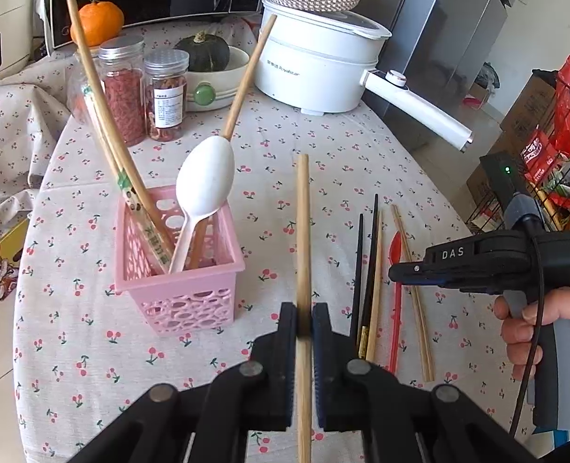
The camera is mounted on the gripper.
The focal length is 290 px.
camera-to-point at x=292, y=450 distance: 17.5 centimeters
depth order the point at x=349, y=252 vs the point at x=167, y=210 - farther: The point at x=349, y=252
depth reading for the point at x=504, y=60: 161.7 centimeters
